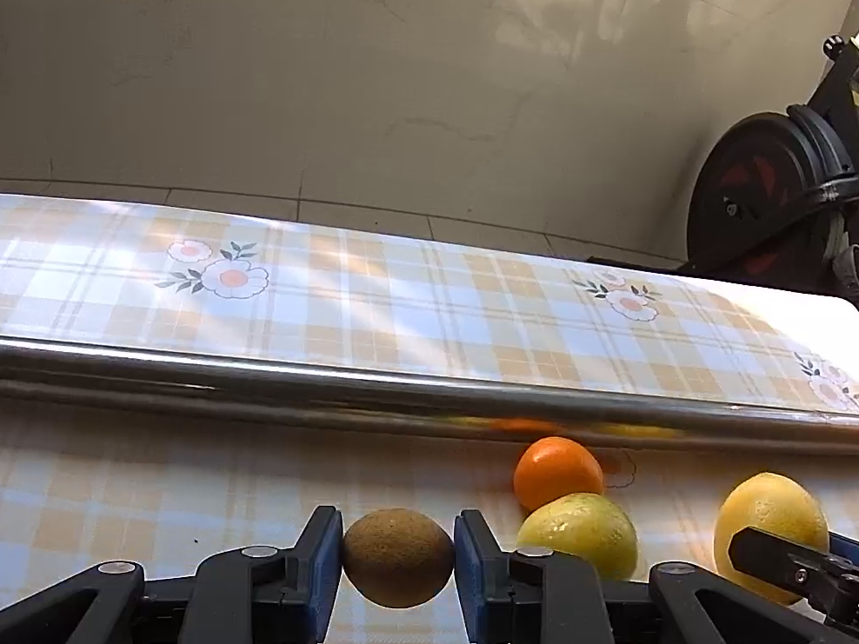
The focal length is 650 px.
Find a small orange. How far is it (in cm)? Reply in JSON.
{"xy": [556, 469], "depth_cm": 26.4}
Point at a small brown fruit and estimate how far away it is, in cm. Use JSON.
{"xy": [398, 556], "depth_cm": 13.1}
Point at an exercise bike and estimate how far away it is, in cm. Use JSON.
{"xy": [781, 191], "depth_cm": 108.0}
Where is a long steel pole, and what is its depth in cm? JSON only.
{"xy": [320, 387], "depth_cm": 27.9}
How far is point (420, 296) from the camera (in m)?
0.392
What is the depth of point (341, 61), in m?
1.226
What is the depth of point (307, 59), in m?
1.217
